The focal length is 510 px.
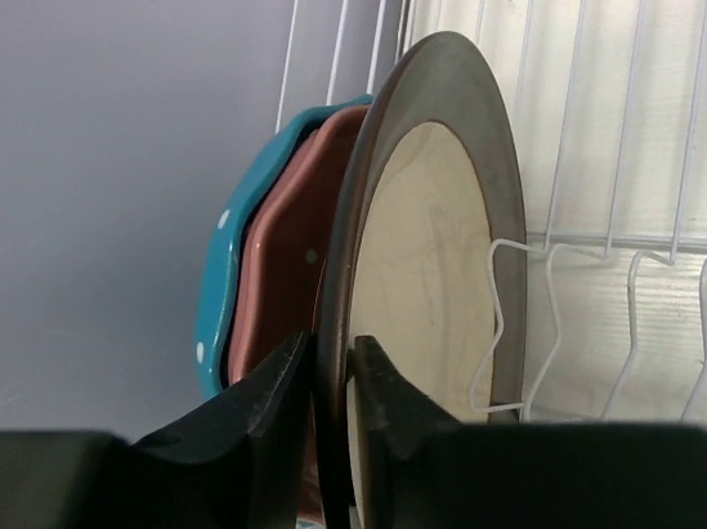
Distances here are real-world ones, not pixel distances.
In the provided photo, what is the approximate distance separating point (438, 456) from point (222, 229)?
0.154 metres

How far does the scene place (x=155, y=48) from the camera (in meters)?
0.259

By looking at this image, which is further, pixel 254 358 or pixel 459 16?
pixel 459 16

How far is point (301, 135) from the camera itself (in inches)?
7.79

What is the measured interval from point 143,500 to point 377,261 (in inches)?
5.32

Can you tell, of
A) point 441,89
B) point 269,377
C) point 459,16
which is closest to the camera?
point 269,377

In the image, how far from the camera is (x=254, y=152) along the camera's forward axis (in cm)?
32.0

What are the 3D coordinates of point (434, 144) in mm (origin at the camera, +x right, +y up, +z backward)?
(32, 47, -200)

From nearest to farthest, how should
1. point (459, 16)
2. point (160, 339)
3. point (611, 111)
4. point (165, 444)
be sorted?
point (165, 444)
point (160, 339)
point (611, 111)
point (459, 16)

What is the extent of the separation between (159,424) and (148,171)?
0.449 feet

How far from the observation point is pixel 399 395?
95mm

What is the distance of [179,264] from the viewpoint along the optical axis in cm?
27.9

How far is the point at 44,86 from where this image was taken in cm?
21.6

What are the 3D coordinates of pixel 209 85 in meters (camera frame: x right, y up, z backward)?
(-0.081, 0.101, -0.287)

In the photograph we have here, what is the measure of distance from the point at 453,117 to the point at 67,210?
6.88 inches

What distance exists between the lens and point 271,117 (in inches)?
12.97

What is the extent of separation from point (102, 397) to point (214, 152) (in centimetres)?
14.6

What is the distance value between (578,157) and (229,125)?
20.8cm

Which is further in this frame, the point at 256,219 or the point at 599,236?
the point at 599,236

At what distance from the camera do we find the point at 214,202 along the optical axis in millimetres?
296

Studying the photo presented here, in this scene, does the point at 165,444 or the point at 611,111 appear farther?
the point at 611,111

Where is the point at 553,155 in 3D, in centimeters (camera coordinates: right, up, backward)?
(12.2, 6.7, -30.9)

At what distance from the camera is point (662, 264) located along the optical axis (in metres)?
0.270
